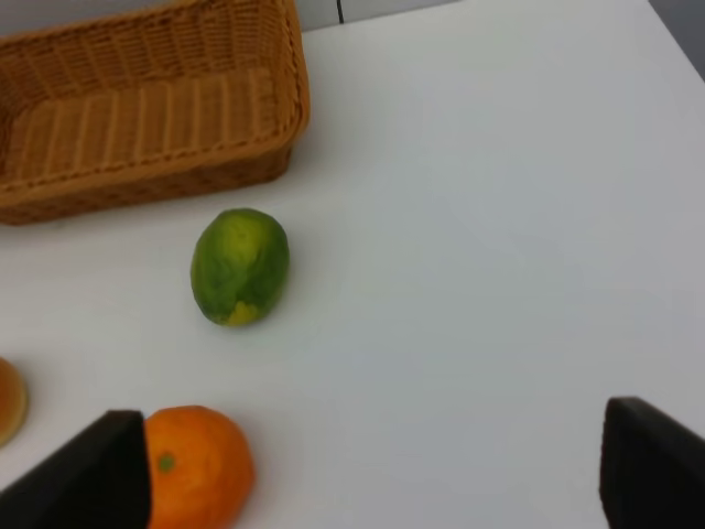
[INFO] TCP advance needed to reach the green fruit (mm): 288
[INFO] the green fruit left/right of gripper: left
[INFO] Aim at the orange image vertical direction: down
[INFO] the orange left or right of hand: left
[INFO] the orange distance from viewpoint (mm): 347
